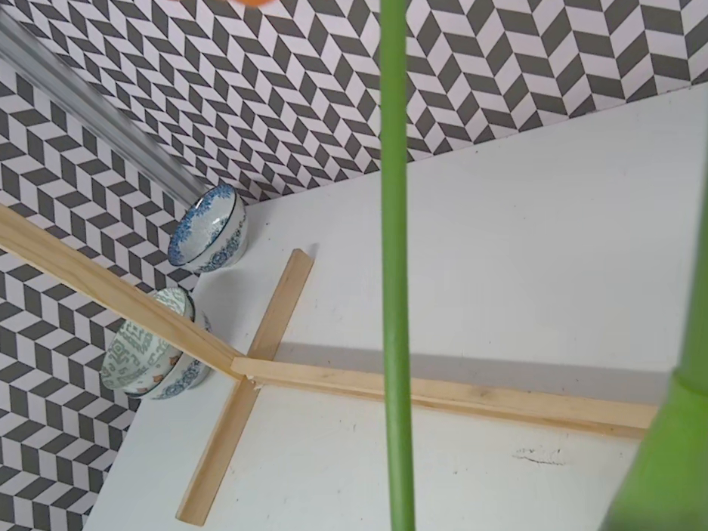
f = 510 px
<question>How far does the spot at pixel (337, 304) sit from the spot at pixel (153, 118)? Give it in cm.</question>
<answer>Straight line: 36.0cm.</answer>
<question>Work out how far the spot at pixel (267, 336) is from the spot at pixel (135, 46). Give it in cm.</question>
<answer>Just about 33.2cm.</answer>
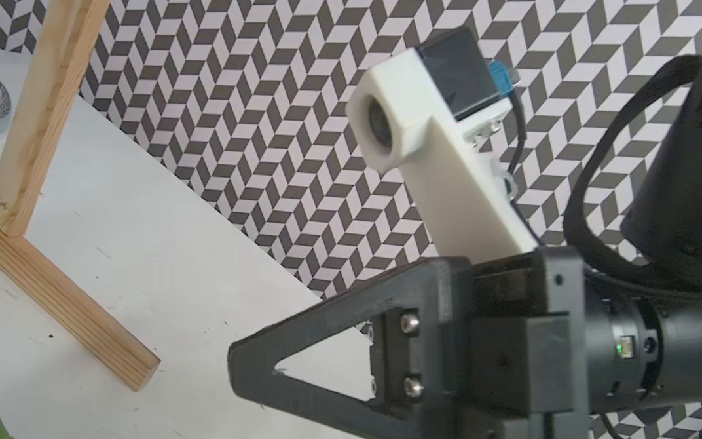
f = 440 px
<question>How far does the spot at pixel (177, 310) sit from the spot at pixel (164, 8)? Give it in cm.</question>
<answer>Straight line: 40.7cm.</answer>
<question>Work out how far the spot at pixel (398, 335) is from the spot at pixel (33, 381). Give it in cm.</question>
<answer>Just about 21.9cm.</answer>
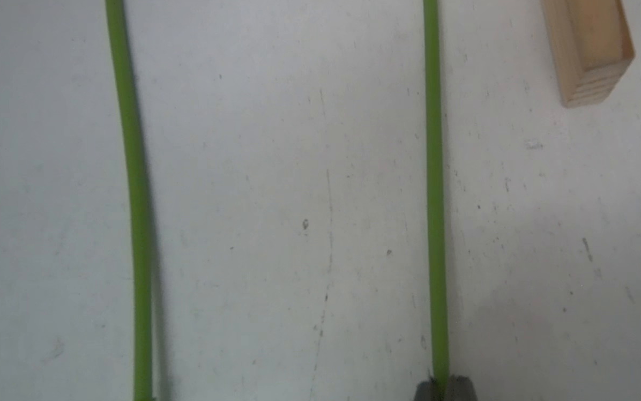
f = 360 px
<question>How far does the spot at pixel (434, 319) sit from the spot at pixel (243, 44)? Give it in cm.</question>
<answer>Straight line: 11.0cm.</answer>
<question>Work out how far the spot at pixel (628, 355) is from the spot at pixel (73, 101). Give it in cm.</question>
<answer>Just about 20.4cm.</answer>
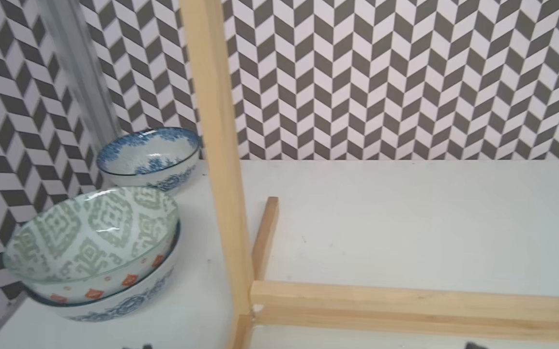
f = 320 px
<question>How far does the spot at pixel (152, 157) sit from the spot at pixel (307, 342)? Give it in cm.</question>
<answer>Straight line: 32.0cm.</answer>
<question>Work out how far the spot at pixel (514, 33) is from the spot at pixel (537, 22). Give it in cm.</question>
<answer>Just about 2.6cm.</answer>
